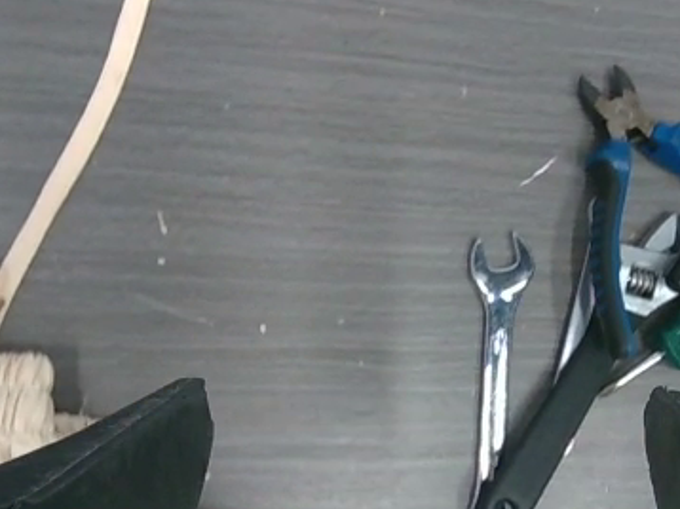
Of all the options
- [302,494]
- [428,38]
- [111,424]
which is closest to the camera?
[111,424]

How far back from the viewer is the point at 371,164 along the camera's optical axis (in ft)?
1.219

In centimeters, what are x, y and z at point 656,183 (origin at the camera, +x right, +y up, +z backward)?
(16.9, 3.9, -38.3)

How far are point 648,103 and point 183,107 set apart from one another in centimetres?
23.9

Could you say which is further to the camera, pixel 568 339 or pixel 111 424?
pixel 568 339

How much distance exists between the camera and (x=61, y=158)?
35.8cm

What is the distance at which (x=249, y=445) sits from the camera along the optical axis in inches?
13.83

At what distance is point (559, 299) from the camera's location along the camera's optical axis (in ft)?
1.220

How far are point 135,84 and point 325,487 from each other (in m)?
0.208

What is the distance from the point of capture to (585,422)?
366mm

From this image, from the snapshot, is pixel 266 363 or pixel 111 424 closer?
pixel 111 424

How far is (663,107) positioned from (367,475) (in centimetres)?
24.9

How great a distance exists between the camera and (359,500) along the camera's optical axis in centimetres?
35.2

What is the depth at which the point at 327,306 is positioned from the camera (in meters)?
0.362

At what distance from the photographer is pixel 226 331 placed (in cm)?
35.7

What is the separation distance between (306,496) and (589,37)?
0.276m

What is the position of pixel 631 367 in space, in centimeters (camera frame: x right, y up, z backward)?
(15.1, -5.8, -36.9)

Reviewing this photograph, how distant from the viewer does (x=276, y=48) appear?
14.71 inches

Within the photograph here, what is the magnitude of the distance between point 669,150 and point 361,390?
0.649 feet

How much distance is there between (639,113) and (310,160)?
16.9 centimetres

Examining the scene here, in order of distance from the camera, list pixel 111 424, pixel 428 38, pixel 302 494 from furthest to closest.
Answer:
1. pixel 428 38
2. pixel 302 494
3. pixel 111 424

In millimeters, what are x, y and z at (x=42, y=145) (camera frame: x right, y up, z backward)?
(-133, 48, -359)

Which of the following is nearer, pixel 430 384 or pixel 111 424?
pixel 111 424
